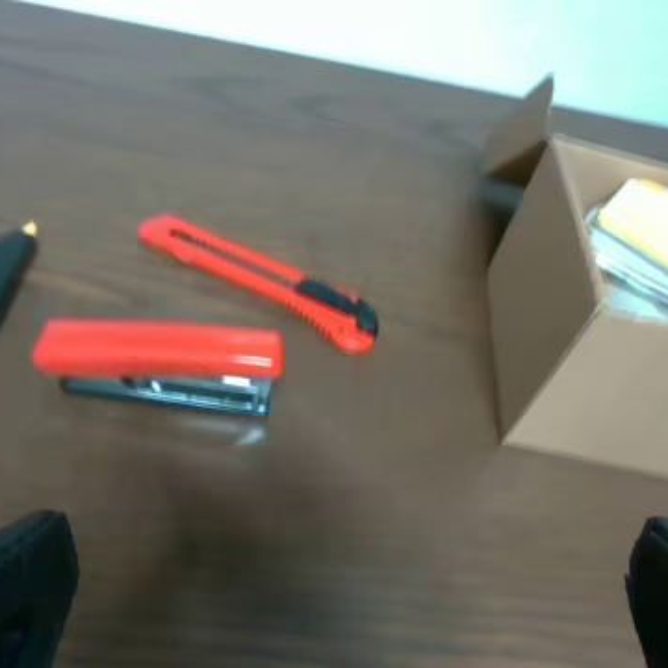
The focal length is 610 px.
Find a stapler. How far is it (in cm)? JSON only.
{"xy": [206, 368], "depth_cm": 25.3}
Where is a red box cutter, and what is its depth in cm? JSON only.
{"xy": [334, 308], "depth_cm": 32.3}
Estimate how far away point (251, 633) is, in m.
0.22
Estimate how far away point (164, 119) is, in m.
0.43
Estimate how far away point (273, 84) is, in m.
0.51
